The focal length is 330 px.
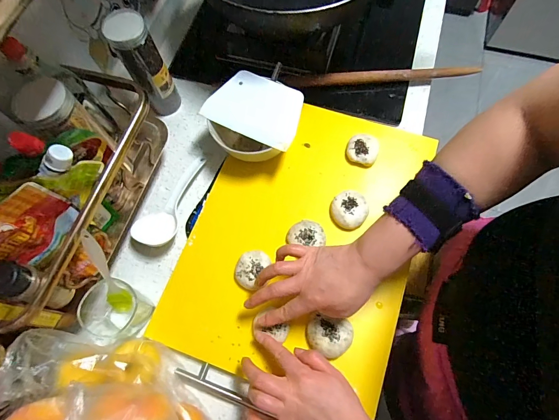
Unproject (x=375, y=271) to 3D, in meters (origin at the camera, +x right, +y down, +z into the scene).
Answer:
(0.110, 0.070, 0.378)

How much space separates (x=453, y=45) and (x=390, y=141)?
150.6 centimetres

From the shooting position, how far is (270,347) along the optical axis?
0.42 metres

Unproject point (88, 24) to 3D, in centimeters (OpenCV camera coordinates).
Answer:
(-29.4, -28.6, 51.2)

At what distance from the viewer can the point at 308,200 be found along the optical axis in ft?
1.73

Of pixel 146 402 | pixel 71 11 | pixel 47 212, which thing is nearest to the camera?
pixel 146 402

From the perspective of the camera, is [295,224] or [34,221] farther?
[295,224]

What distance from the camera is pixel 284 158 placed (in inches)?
21.73

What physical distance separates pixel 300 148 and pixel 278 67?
131 mm

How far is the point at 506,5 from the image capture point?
5.280 feet

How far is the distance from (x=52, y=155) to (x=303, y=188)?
0.34 metres

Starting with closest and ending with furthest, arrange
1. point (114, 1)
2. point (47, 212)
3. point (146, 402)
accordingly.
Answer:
point (146, 402) < point (47, 212) < point (114, 1)

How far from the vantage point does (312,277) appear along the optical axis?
403 mm

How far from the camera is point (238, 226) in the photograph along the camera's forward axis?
0.52 metres

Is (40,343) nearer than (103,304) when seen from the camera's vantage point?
Yes

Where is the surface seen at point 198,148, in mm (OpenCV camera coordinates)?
(-144, -109, 587)

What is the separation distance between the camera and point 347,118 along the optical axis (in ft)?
1.88

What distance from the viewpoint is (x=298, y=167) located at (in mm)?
547

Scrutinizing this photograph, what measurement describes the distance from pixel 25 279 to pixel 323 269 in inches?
13.06

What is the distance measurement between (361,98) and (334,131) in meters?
0.10

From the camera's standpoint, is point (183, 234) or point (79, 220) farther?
point (183, 234)

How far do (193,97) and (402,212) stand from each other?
449mm

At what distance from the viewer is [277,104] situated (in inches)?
20.21
